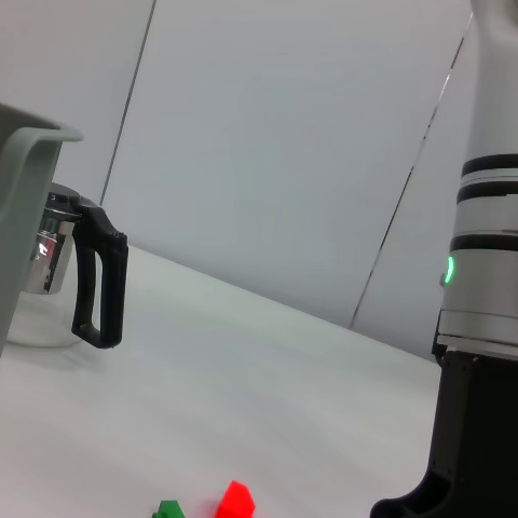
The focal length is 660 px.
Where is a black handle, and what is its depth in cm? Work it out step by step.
Pixel: (96, 234)
Edges: (99, 207), (100, 347)
Size in pixels = sqrt((100 - 99)^2 + (347 - 207)^2) = 140 px
Physical size ≈ 10.8 cm
Depth = focal length * physical size / size in pixels = 660 * 10.8 / 140 = 50.9 cm
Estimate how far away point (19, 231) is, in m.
0.264
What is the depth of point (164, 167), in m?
0.898
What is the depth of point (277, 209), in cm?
87.2
